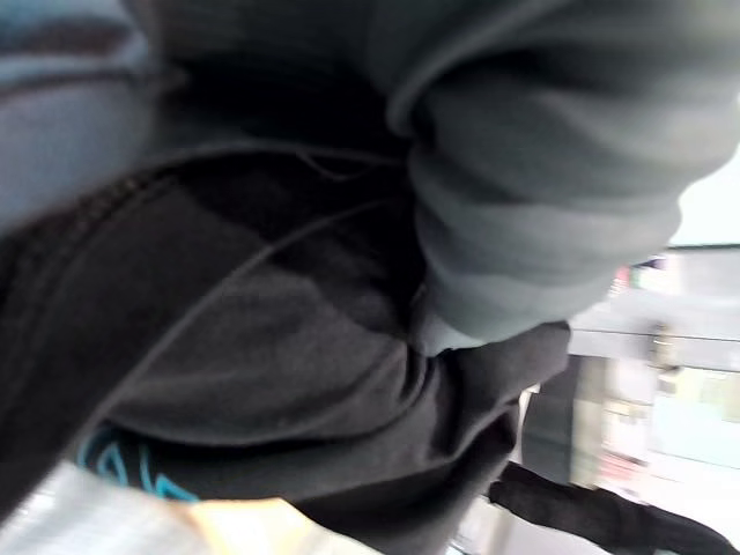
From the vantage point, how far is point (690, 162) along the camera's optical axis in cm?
10.5

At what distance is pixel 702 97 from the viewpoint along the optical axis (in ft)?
0.307

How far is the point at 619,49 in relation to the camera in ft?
0.276

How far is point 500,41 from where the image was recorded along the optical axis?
0.304 ft

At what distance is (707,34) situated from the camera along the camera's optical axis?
80mm

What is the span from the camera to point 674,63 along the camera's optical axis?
85 mm

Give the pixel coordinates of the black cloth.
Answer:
[288, 347]

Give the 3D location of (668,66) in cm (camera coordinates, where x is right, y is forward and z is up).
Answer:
(7.2, 8.6, 5.5)

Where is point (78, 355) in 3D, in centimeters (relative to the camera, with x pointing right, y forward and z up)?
(-10.1, 11.7, -2.3)

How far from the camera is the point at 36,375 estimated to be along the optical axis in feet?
0.378

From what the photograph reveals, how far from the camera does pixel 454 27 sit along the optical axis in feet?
0.308
